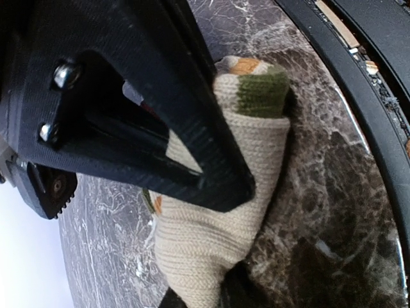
the black rail near (378,128) horizontal side vs hand ... Right.
EE vertical move in image to aim at the black rail near (378,128) ... Up.
the black rail near (378,128) camera distance ... 5.3 cm.
